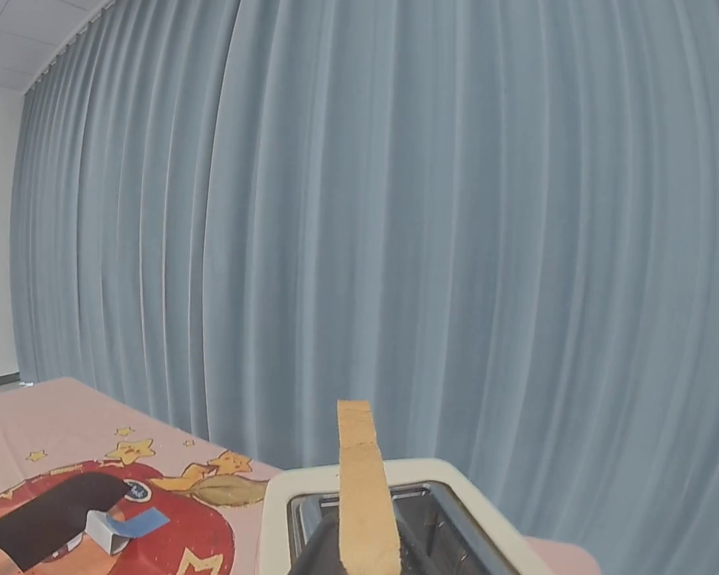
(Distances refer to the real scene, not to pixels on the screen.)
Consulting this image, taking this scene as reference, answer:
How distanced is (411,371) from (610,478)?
604 mm

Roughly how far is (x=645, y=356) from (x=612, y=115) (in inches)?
22.42

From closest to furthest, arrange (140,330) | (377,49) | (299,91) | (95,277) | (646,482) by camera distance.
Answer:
1. (646,482)
2. (377,49)
3. (299,91)
4. (140,330)
5. (95,277)

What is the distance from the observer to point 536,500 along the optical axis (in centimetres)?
72.7

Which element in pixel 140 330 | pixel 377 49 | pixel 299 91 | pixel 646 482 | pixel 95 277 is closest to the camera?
pixel 646 482

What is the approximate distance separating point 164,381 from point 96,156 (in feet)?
4.196

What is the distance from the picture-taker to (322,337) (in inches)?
37.43

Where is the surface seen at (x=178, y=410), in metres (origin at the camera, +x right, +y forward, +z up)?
(-0.751, 1.234, -0.485)

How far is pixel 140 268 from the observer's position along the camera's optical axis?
53.57 inches

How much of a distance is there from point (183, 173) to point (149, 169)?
26.4cm

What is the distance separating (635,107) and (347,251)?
807mm

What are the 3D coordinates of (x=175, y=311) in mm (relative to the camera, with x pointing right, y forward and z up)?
(-702, 1208, -75)

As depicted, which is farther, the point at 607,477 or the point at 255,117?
the point at 255,117

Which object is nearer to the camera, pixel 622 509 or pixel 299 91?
pixel 622 509

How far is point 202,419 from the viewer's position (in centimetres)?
115.3

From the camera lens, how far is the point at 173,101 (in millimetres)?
1240

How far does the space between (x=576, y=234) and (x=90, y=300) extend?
2.161 m

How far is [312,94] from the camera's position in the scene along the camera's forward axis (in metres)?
1.014

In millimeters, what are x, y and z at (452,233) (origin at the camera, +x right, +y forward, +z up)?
(218, 790, 131)

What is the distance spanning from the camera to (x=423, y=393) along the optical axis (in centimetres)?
83.4

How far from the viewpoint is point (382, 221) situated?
2.834ft

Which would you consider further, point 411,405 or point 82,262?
point 82,262

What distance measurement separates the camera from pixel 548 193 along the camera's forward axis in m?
0.701
